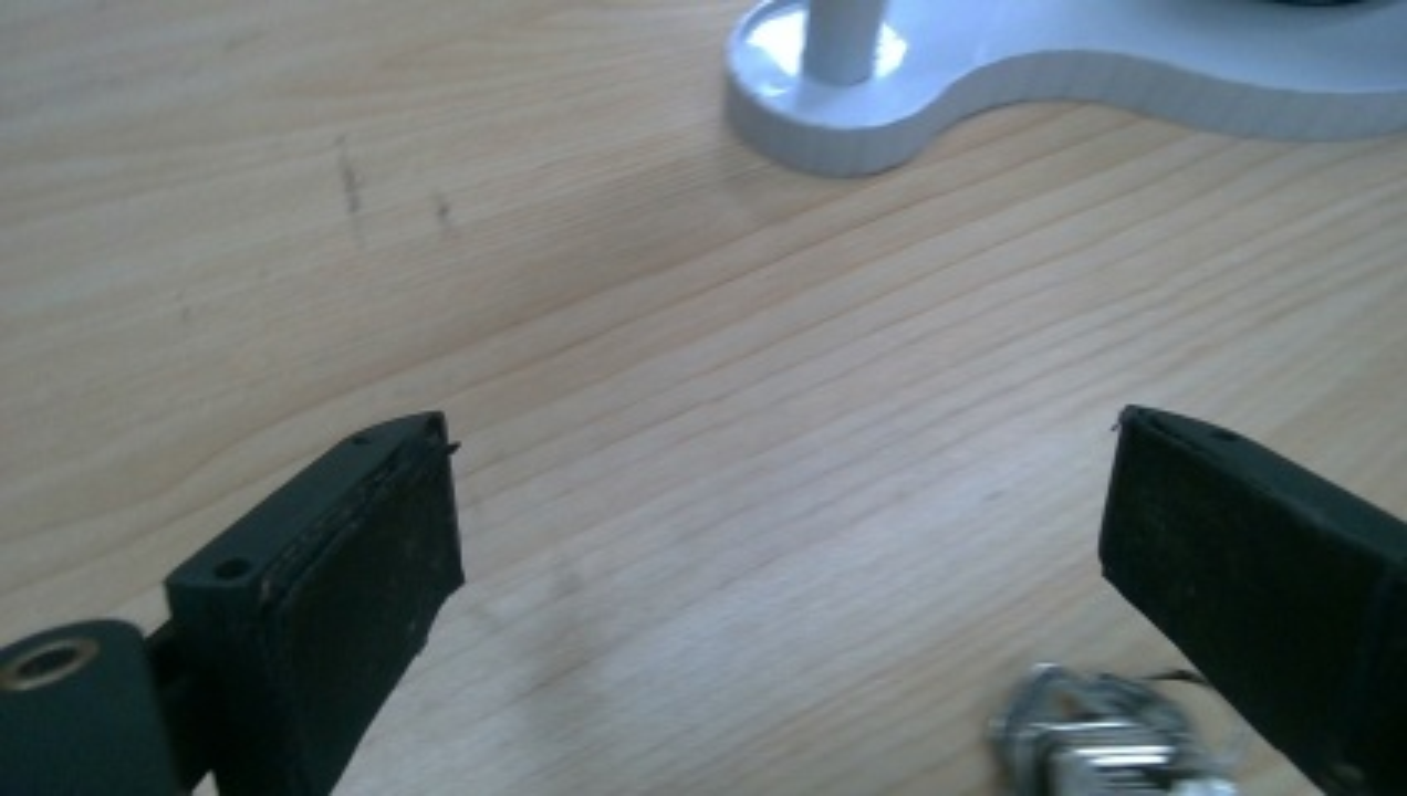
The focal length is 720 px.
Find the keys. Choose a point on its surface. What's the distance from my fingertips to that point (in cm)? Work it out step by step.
Where the fingertips would meet: at (769, 439), depth ≈ 11.2 cm
Keys: at (1096, 744), depth ≈ 11.7 cm
Forward = object depth - fingertip depth = 11.7 - 11.2 = 0.5 cm
Right of the fingertips ≈ 5.4 cm
Down from the fingertips ≈ 5.0 cm
Straight-line distance = sqrt(forward^2 + right^2 + down^2) = sqrt(0.5^2 + 5.4^2 + 5.0^2) = 7.4 cm
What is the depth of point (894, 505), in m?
0.141
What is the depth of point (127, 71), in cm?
20.5
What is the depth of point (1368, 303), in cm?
16.3
